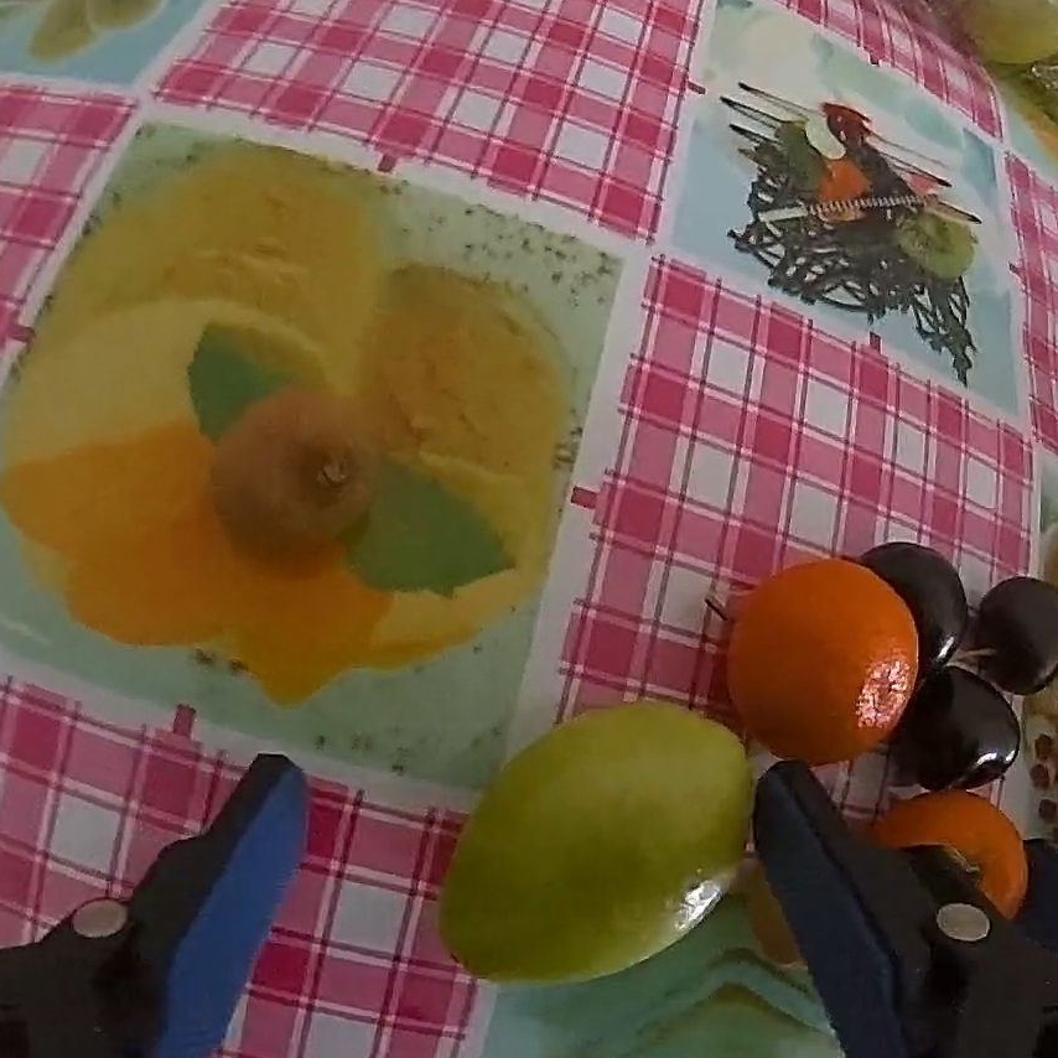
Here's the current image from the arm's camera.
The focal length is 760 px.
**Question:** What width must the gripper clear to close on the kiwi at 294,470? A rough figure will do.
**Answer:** roughly 3 centimetres

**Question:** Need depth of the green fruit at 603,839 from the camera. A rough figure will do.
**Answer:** roughly 10 centimetres

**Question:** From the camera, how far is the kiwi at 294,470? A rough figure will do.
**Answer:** roughly 11 centimetres

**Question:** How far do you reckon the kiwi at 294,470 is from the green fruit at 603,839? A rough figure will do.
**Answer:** roughly 7 centimetres

